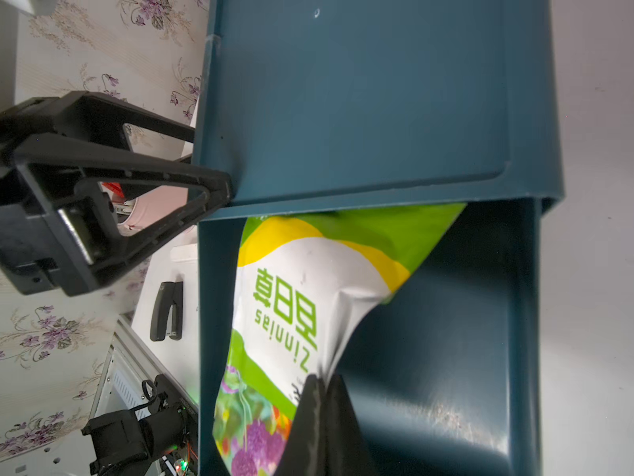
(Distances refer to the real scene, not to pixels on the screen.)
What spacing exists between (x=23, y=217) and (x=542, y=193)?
18.6 centimetres

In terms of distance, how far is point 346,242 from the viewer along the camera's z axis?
0.106 meters

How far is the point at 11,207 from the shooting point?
0.346 feet

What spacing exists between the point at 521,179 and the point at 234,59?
0.581 feet

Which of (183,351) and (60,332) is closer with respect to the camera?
(183,351)

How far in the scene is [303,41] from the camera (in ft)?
0.475

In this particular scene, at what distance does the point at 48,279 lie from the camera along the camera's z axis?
4.74 inches

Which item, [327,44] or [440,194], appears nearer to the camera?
[440,194]

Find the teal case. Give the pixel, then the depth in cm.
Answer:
[367, 102], 11.6 cm

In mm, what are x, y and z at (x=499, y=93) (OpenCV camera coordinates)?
(60, -45, 88)

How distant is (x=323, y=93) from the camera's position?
13.1 cm

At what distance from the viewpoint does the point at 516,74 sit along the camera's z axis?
84mm

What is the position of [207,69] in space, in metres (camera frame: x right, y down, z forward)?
(-0.076, -0.108, 0.183)

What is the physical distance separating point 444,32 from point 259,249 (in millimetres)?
113

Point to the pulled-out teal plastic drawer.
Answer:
(451, 329)

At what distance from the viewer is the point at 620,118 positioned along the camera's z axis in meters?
0.234

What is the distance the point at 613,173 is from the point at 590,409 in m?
0.189

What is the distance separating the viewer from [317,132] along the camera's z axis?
5.09 inches

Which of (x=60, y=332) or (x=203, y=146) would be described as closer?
(x=203, y=146)
